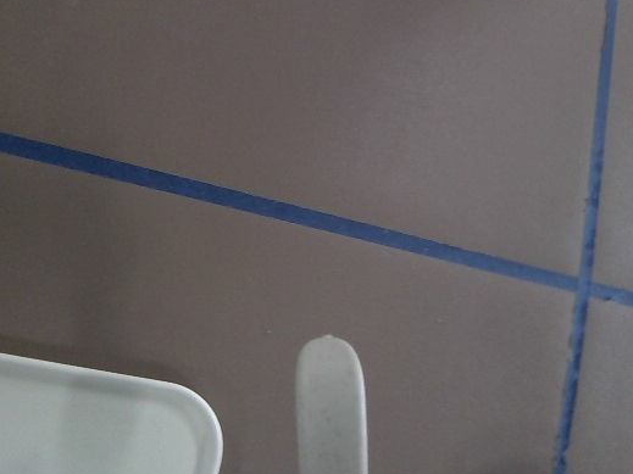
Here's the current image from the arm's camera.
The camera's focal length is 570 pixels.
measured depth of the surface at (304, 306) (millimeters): 313
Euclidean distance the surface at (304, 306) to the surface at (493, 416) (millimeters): 134
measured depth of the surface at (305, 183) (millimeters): 322
